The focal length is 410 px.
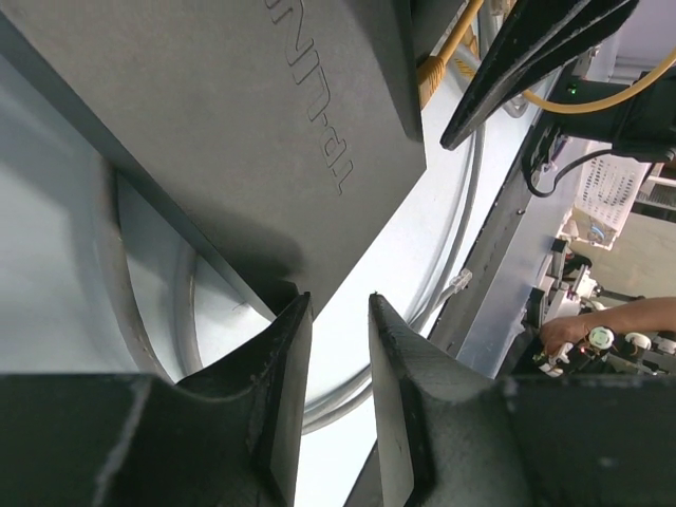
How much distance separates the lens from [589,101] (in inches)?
17.76

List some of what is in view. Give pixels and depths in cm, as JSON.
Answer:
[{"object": "switch", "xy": [233, 117], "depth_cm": 10.5}]

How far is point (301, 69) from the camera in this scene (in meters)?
0.117

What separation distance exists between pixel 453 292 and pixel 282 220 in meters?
0.269

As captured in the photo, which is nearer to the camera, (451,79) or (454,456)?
(454,456)

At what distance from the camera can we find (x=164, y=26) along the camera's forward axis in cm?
8.3

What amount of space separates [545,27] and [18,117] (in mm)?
160

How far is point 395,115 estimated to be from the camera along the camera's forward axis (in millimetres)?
165

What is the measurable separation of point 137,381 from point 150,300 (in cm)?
11.7

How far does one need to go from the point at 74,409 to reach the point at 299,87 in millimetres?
106

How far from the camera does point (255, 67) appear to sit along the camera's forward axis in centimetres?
10.4

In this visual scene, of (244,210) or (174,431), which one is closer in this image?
(174,431)

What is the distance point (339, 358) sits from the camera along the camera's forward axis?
266 mm

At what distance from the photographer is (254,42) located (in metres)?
0.101

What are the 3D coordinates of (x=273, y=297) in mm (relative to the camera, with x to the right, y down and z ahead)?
(-25, 14, 148)

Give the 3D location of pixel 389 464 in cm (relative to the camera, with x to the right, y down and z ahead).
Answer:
(1.0, 4.5, 8.9)

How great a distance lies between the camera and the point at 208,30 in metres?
0.091

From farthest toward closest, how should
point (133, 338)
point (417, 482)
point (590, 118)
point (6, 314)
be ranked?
point (590, 118), point (133, 338), point (6, 314), point (417, 482)
